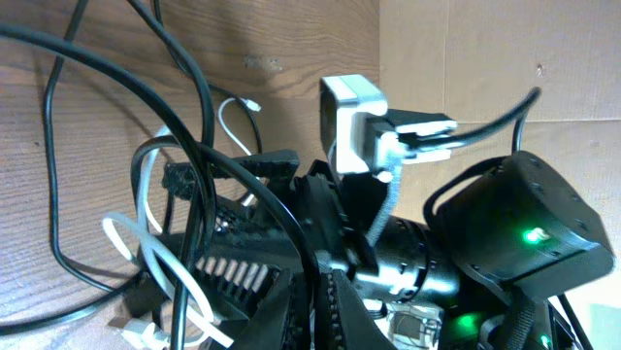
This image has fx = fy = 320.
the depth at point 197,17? 34.1 cm
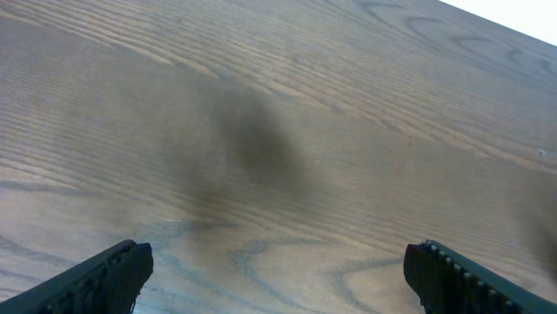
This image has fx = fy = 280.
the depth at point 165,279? 27.5 cm
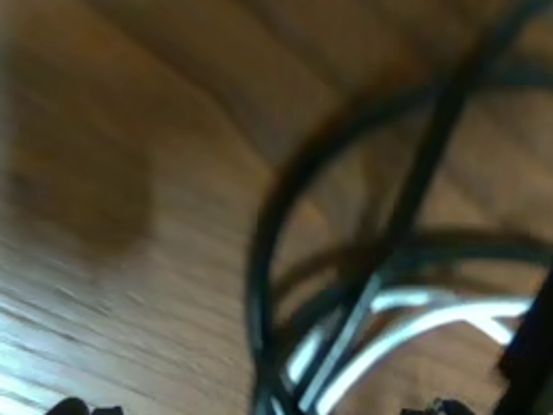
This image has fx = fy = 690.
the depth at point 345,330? 13.6 cm
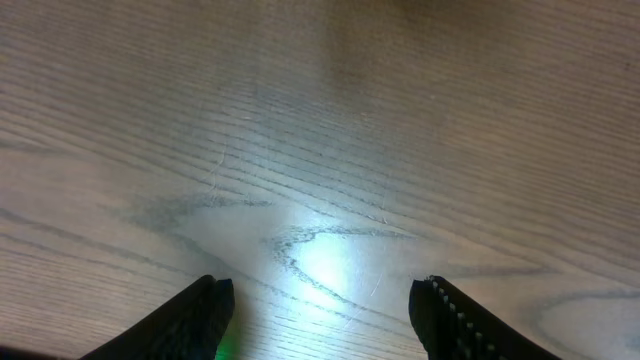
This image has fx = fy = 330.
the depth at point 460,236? 23.7 cm
